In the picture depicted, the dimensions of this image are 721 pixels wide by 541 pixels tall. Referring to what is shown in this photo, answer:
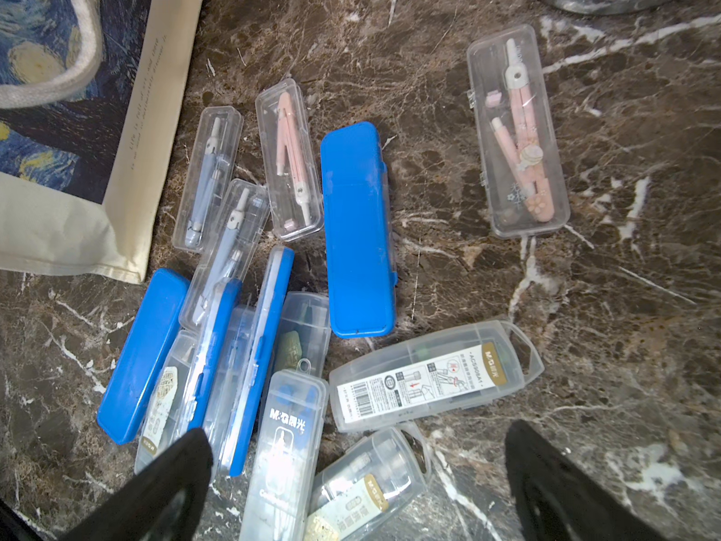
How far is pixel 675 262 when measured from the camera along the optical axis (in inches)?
7.09

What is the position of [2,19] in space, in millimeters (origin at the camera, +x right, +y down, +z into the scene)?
(-238, -155, 195)

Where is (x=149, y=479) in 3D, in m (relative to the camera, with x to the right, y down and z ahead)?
(-0.051, 0.047, 0.072)

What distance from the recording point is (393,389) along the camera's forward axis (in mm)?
205

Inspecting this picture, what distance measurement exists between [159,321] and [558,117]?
367 millimetres

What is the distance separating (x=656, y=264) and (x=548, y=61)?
0.483ft

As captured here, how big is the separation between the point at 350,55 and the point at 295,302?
0.214 metres

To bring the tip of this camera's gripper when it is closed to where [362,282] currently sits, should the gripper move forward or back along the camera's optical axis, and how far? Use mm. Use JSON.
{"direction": "forward", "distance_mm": 128}

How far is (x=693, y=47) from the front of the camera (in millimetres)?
192

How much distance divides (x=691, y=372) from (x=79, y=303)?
1.810 feet

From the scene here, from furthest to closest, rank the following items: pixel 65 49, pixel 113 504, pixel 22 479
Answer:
1. pixel 22 479
2. pixel 65 49
3. pixel 113 504

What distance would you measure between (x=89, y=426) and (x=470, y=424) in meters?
0.389

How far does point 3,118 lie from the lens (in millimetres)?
207

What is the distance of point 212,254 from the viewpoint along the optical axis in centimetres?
28.0

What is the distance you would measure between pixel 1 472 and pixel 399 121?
591 millimetres

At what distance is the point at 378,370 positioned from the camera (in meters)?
0.211

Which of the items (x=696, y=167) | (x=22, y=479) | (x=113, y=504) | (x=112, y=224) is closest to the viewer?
(x=113, y=504)

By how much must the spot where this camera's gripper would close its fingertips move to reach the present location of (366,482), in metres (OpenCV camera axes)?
(0.005, 0.082, 0.109)

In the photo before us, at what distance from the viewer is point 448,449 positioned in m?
0.207

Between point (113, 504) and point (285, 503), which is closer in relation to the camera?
point (113, 504)

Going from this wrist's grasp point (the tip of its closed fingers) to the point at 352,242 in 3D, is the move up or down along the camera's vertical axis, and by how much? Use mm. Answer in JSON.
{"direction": "up", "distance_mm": 70}

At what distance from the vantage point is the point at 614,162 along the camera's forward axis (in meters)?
0.197

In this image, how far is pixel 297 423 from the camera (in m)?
0.208

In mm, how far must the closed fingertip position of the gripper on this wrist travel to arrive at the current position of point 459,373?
117

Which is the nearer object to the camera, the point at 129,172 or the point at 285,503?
the point at 285,503

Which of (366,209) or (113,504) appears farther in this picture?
(366,209)

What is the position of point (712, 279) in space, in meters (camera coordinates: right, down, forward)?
(0.198, 0.005, 0.174)
